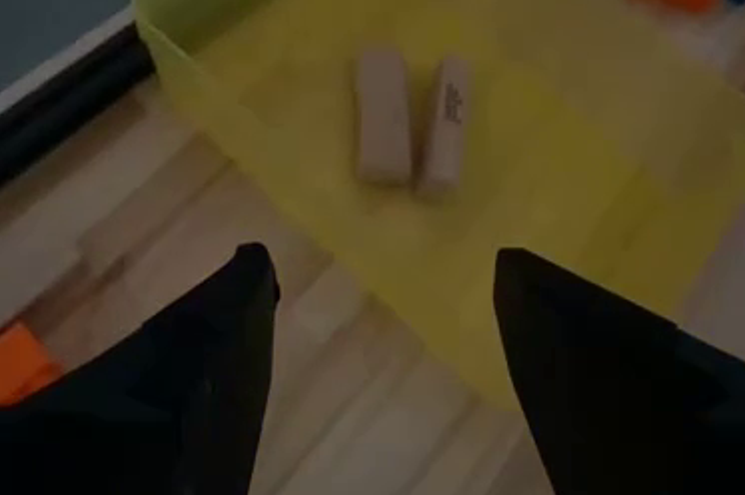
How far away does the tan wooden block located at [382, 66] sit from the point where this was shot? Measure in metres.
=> about 0.34 metres
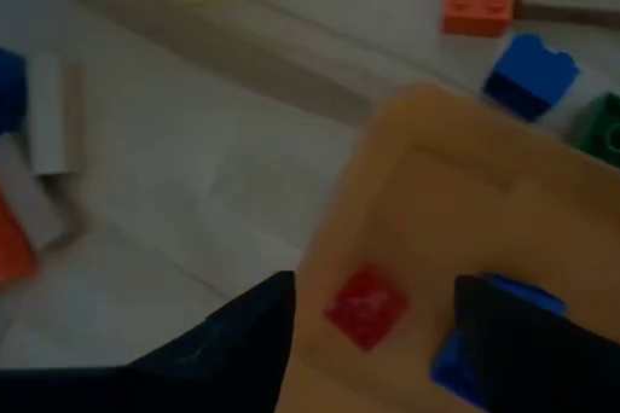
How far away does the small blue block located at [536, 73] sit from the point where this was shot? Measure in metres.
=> about 0.18 metres
